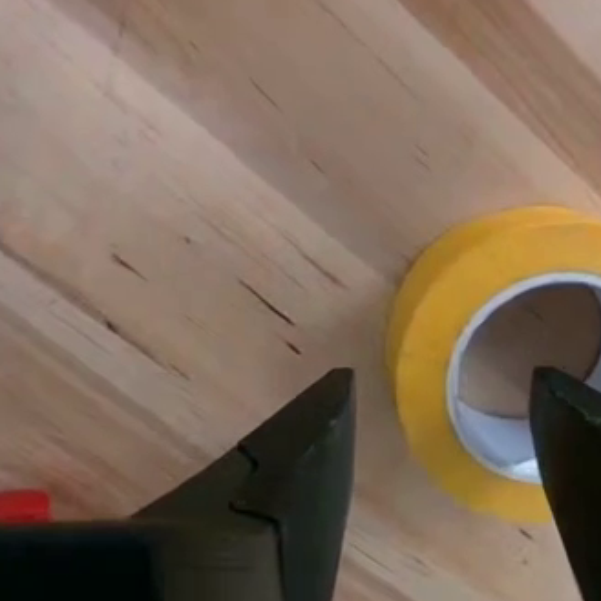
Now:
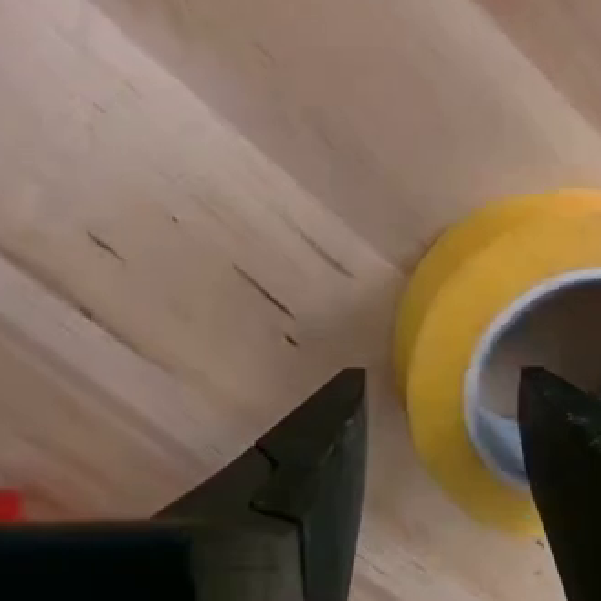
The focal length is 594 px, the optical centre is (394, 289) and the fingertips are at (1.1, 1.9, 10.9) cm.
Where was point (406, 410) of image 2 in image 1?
[396, 408]
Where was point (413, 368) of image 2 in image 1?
[401, 367]
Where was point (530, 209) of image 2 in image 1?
[502, 223]
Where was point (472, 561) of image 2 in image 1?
[466, 553]
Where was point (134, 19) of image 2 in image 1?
[152, 68]
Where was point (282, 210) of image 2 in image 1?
[282, 231]
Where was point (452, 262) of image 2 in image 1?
[434, 271]
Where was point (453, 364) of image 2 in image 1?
[437, 363]
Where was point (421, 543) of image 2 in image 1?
[417, 536]
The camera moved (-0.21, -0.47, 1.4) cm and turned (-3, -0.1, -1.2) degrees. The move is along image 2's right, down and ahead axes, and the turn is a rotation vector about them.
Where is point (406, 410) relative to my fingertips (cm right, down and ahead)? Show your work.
In image 1: (396, 408)
Lens distortion: small
Without the rotation = (396, 408) rotated by (3, 0.1, 1.2) degrees = (395, 376)
Parallax in y = 376 - 410 = -34 px
Pixels from centre = 376 - 289 = 87 px
Depth = (focal length × move down - pixels from centre × move ahead) / parallax = (594 × (-0.47) - 87 × 1.4) / (-34) = (-279.18 - 121.8) / (-34) = -400.98 / (-34) = 11.8 cm
Right of the camera = (x - centre x) × depth / focal length = (406 - 394) × 11.8 / 594 = 0.2 cm
Down from the camera = (y - centre y) × depth / focal length = (410 - 289) × 11.8 / 594 = 2.4 cm
Offset = (right, down, depth) - fingertips = (0.2, 2.4, 11.8) - (1.1, 1.9, 10.9) = (-0.9, 0.5, 0.9) cm
Would closing now pinch that exact spot? maybe
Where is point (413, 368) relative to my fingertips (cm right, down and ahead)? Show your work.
In image 1: (401, 367)
Lens distortion: small
Without the rotation = (401, 367) rotated by (3, 0.1, 1.2) degrees = (401, 336)
Parallax in y = 336 - 368 = -32 px
Pixels from centre = 336 - 289 = 47 px
Depth = (focal length × move down - pixels from centre × move ahead) / parallax = (594 × (-0.47) - 47 × 1.4) / (-32) = (-279.18 - 65.8) / (-32) = -344.98 / (-32) = 10.8 cm
Right of the camera = (x - centre x) × depth / focal length = (413 - 394) × 10.8 / 594 = 0.3 cm
Down from the camera = (y - centre y) × depth / focal length = (368 - 289) × 10.8 / 594 = 1.4 cm
Offset = (right, down, depth) - fingertips = (0.3, 1.4, 10.8) - (1.1, 1.9, 10.9) = (-0.8, -0.5, -0.1) cm
Would closing now pinch that exact spot? yes
